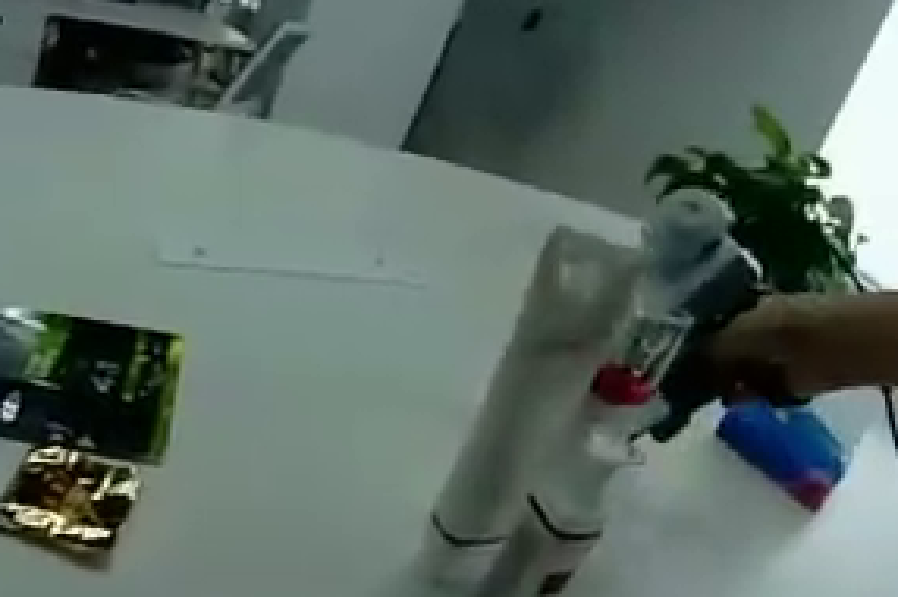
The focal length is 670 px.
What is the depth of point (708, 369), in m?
0.388
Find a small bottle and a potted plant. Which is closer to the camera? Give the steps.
Small bottle: pixel (557, 529), depth ≈ 26.8 cm
Potted plant: pixel (802, 237), depth ≈ 96.9 cm
Depths: 26.8 < 96.9
Closer: small bottle
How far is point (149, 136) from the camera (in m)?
0.725
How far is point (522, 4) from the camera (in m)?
3.347
